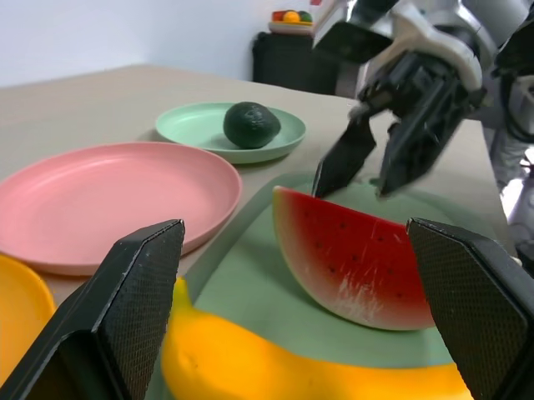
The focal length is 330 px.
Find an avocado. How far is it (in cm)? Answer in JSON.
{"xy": [251, 125], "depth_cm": 37.9}
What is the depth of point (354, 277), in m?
0.181
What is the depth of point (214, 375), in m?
0.125
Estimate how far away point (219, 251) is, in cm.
23.8
